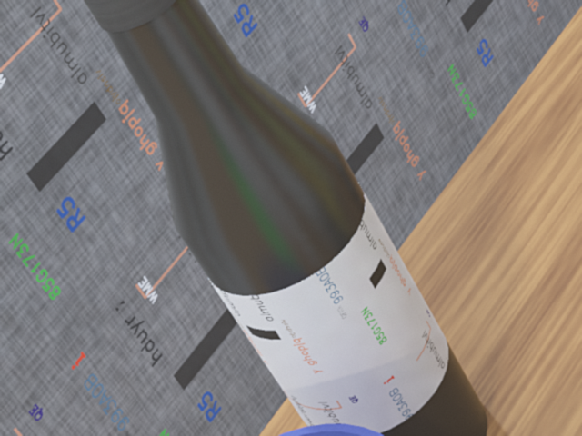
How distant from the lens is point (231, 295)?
0.502 metres

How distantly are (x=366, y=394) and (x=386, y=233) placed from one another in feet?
0.182

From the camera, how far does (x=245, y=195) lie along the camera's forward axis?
47.4cm

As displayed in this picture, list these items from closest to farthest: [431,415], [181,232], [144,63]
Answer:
[144,63] < [181,232] < [431,415]

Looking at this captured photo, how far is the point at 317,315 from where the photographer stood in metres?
0.499

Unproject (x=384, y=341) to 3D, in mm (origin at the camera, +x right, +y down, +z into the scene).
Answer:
(31, 42, 514)

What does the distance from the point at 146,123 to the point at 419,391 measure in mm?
409

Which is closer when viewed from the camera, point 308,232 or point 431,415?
point 308,232

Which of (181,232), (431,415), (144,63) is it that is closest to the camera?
(144,63)

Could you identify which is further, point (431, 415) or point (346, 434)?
point (431, 415)

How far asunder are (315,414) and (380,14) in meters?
0.544

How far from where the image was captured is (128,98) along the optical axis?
34.97 inches

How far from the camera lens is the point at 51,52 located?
0.845m

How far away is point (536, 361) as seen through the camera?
0.583m

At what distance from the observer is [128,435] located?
922 mm

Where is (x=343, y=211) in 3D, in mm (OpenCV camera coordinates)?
(17, -2, 490)

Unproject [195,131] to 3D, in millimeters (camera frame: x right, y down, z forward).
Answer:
(-29, -27, 468)

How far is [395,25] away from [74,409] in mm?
351

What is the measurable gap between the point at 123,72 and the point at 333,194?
41.9cm

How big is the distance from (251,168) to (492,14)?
2.242 feet

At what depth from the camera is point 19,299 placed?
851mm

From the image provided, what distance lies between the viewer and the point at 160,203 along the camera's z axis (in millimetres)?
916

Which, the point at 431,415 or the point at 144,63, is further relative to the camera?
the point at 431,415
